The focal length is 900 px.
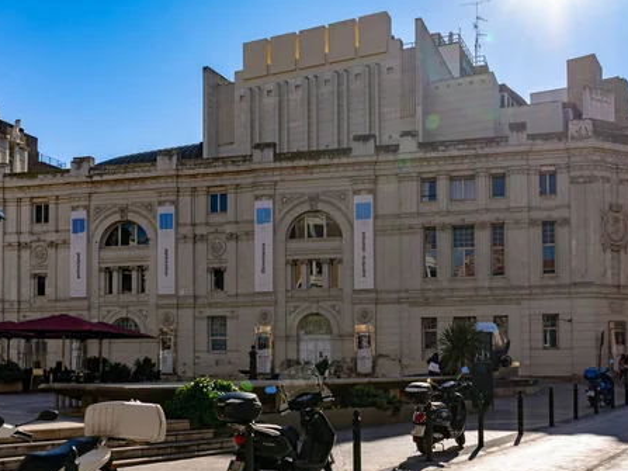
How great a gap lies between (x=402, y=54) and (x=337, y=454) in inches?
1581

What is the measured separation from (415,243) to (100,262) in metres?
18.1

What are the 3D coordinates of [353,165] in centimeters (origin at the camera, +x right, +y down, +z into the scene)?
(205, -366, 4690)

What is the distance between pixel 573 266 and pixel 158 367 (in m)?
22.3

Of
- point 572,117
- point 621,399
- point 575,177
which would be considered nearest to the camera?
point 621,399

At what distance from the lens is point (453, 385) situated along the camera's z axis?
15882 mm

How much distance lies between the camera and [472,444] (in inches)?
637

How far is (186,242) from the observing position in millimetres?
49758

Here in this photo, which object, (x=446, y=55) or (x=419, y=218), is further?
(x=446, y=55)

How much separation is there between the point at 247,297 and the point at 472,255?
40.0 ft

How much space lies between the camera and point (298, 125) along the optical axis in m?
55.1

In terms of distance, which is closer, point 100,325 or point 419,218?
point 100,325

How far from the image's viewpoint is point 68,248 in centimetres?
5176

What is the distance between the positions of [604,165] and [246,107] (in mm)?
23105

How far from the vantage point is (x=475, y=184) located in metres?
44.9

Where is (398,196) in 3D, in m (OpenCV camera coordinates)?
(4.32, -2.02, 46.05)

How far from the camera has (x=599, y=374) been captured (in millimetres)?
25559

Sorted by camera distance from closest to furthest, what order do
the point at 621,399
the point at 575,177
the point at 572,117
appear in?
the point at 621,399, the point at 575,177, the point at 572,117

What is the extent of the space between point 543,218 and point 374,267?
28.8ft

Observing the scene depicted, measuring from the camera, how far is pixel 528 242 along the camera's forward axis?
144 feet

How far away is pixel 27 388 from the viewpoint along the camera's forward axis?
30675 millimetres

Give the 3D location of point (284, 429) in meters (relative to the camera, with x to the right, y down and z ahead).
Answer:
(-0.36, 2.37, 10.99)

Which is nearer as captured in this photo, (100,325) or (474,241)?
(100,325)
